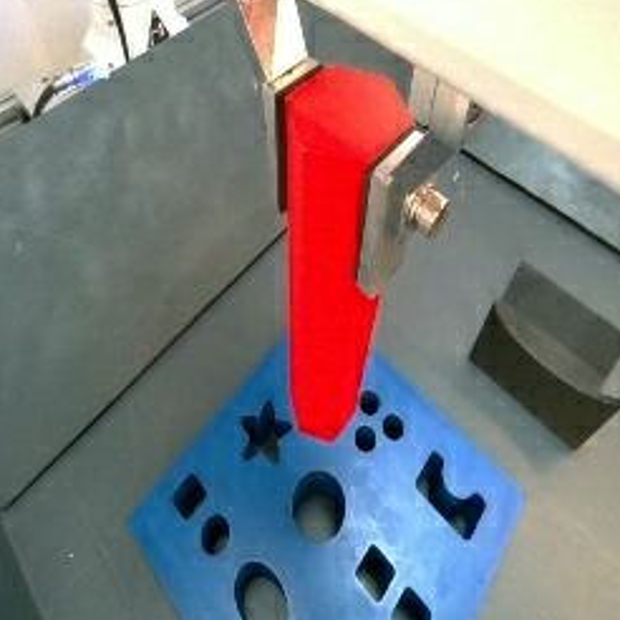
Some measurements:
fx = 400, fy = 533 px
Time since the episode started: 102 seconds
Question: What's the depth of the red hexagon bar at pixel (328,260) in this frame?
Answer: 14.4 cm

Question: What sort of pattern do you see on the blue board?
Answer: Cut-out holes of various shapes

Question: Between the red hexagon bar at pixel (328,260) and pixel (39,18), what's the distance?
Answer: 91.4 cm

Question: Can you tell me whether pixel (281,369) or pixel (39,18) is closer to the camera?
Answer: Pixel (281,369)

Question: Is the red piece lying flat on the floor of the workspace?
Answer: No, it is being held upright between the gripper's fingers.

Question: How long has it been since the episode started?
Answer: 102 seconds

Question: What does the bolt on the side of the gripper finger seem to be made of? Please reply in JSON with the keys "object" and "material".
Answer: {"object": "bolt", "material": "metal"}

Question: How far from pixel (74,419) is pixel (180,114)?
Answer: 26.5 cm

